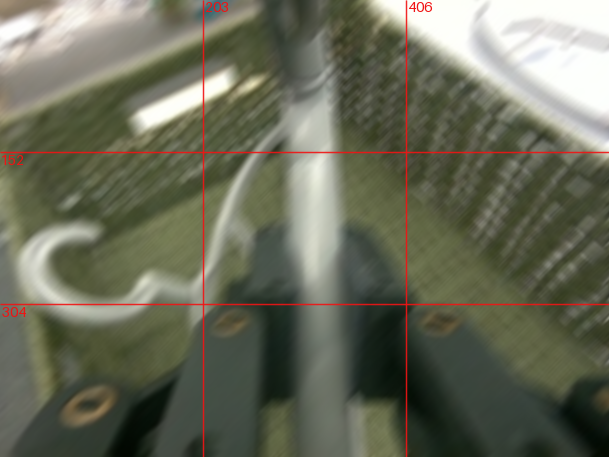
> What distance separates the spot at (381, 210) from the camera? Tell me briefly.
The spot at (381, 210) sits 32.1 cm from the camera.
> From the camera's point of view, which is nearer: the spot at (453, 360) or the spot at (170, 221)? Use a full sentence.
Measured from the camera, the closer of the spot at (453, 360) and the spot at (170, 221) is the spot at (453, 360).
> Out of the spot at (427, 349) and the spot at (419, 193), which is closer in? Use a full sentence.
Out of the spot at (427, 349) and the spot at (419, 193), closest to the camera is the spot at (427, 349).
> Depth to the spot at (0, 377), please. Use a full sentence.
Along the camera's viewing axis, the spot at (0, 377) is 104.8 cm out.
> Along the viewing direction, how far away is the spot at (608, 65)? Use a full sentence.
From the viewpoint of this photo, the spot at (608, 65) is 39.9 cm away.
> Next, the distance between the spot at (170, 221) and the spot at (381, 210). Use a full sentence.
The actual distance between the spot at (170, 221) and the spot at (381, 210) is close to 16.8 cm.
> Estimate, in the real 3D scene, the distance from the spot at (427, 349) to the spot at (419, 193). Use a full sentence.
From the spot at (427, 349) to the spot at (419, 193) it is 26.9 cm.
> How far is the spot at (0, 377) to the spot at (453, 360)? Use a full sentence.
The real-world distance between the spot at (0, 377) and the spot at (453, 360) is approximately 135.0 cm.
